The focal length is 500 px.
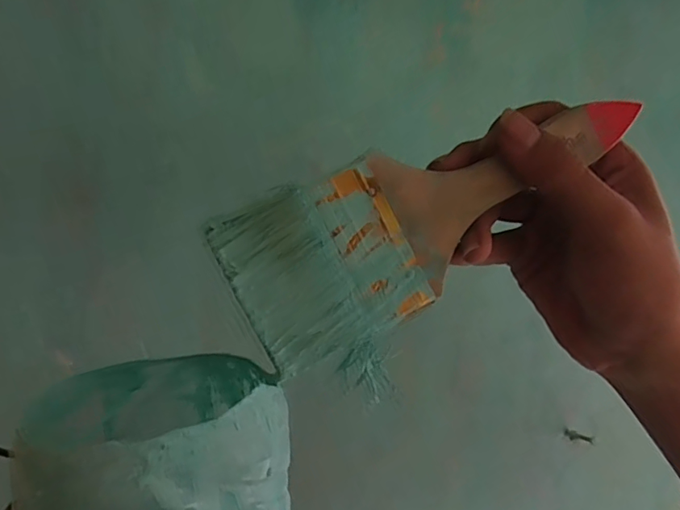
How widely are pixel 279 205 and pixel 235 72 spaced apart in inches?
7.55

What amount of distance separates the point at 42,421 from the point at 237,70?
255 mm

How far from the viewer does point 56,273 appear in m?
0.352

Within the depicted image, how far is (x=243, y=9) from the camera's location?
341mm

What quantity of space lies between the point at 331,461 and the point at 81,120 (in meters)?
0.330

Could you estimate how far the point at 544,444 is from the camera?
0.448m

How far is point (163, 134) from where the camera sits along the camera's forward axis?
1.131 feet

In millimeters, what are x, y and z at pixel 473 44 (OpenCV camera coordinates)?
(101, -158, 372)

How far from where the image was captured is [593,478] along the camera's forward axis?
452 millimetres

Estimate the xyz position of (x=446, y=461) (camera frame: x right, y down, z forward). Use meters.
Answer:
(0.096, 0.186, 0.448)

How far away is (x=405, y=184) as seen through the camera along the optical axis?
0.665 ft

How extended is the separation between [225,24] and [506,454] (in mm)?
426

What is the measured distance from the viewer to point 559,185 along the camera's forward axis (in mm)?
202

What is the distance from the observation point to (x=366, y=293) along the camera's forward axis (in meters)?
0.201

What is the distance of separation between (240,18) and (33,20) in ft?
0.430

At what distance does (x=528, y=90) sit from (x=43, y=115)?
1.146ft

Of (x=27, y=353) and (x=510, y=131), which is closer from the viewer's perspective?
(x=510, y=131)

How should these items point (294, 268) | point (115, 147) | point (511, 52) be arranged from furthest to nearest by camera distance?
point (511, 52) > point (115, 147) > point (294, 268)

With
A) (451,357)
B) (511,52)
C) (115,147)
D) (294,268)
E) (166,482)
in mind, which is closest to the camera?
(166,482)

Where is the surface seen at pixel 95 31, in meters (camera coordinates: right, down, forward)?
(-0.159, -0.146, 0.323)

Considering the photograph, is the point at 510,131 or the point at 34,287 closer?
the point at 510,131

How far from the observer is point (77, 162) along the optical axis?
34.3 cm

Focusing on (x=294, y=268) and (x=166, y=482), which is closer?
(x=166, y=482)
